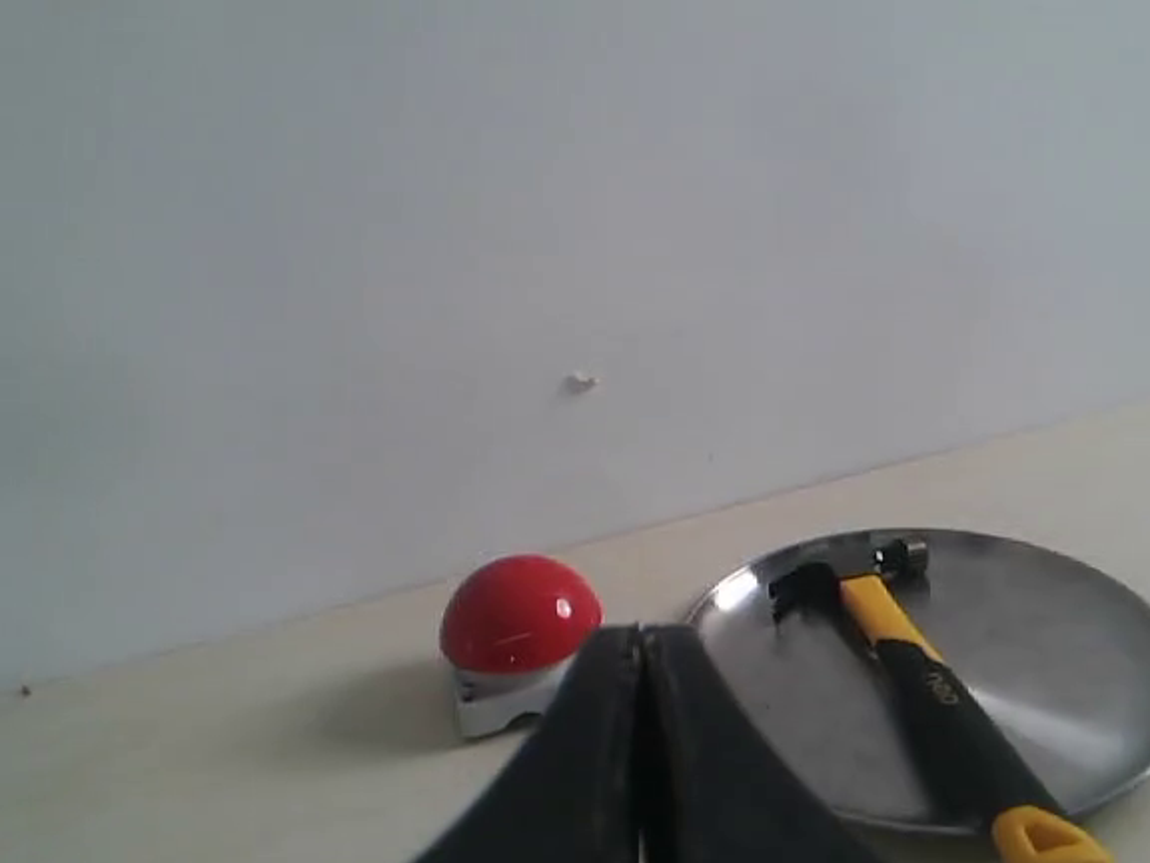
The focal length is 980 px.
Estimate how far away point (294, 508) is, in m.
0.702
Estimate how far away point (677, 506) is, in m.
0.784
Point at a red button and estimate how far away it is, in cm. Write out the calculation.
Pixel: (520, 610)
Endpoints: (457, 714), (558, 561)
Size in the image = √((558 − 457)² + (714 − 561)²) = 183 px
Physical size ≈ 10.1 cm
Depth = focal length × physical size ÷ size in the image = 980 × 10.1 ÷ 183 = 54.1 cm
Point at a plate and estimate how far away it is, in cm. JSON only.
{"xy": [1089, 660], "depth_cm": 53.5}
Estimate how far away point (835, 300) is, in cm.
75.4
